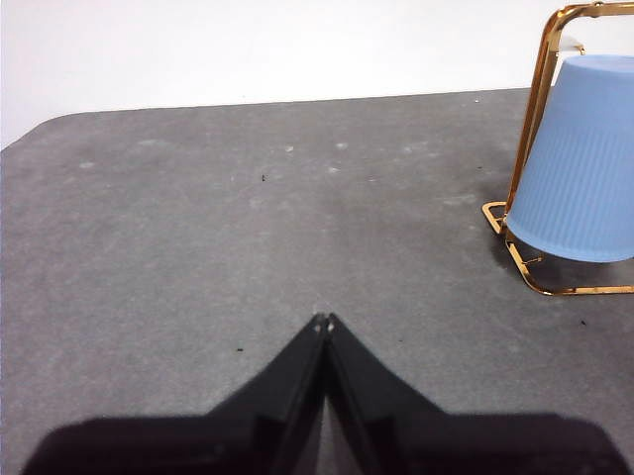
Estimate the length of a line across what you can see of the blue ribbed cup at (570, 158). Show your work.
True size ≈ 11.7 cm
Endpoints: (570, 57), (570, 258)
Apparent size = 258 - 57 = 201 px
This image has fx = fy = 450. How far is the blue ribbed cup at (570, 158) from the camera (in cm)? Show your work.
Distance = focal length * true size / apparent size = 450 * 11.7 / 201 = 26.2 cm
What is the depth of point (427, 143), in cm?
55.0
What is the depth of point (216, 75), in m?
0.692
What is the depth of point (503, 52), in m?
0.701
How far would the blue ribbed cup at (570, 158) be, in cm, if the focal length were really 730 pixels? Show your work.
Distance = focal length * true size / apparent size = 730 * 11.7 / 201 = 42.5 cm
